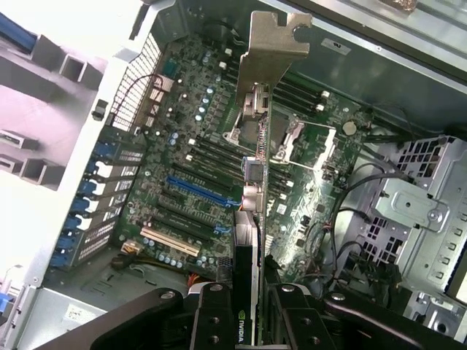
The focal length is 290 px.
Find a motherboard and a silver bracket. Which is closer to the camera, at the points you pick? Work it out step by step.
Motherboard: pixel (187, 191), depth ≈ 41.1 cm
Silver bracket: pixel (404, 203), depth ≈ 33.9 cm
Comparison: 33.9 < 41.1
Answer: silver bracket
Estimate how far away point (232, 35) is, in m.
0.37
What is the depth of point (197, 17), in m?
0.35
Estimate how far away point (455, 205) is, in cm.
34.2
